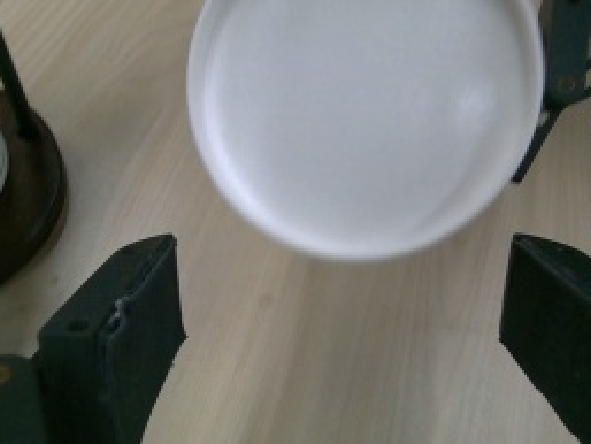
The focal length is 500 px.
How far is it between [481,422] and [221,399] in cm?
10.6

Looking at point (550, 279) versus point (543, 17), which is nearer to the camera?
point (550, 279)

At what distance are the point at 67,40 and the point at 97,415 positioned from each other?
0.24 meters

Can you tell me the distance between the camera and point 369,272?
22.5cm

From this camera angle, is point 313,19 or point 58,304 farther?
point 58,304

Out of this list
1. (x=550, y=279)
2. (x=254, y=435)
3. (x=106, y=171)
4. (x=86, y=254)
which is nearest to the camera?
(x=550, y=279)

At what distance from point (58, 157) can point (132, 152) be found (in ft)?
0.11

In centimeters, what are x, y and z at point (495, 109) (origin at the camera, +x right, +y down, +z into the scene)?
(5.8, -3.2, 14.5)

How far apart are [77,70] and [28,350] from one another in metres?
0.14

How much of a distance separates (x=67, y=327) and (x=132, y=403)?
0.02 meters

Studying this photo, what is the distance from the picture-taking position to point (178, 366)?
0.626ft

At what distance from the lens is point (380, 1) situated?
0.14 meters

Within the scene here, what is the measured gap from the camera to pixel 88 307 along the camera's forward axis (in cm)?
7.2

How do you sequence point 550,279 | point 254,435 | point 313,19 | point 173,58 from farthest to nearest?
point 173,58, point 254,435, point 313,19, point 550,279

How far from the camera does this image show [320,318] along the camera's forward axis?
0.21 meters

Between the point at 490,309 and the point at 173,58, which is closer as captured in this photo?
the point at 490,309

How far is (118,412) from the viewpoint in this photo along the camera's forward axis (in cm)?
6.9

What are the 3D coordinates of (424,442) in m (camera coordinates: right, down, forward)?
(0.051, 0.087, 0.193)

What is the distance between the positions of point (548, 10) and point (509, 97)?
0.03 meters

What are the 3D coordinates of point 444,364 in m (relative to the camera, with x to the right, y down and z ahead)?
(0.063, 0.061, 0.210)

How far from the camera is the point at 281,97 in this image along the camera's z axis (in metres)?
0.15

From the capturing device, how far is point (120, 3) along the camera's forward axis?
0.28 meters

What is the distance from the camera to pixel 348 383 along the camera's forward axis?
0.654 feet
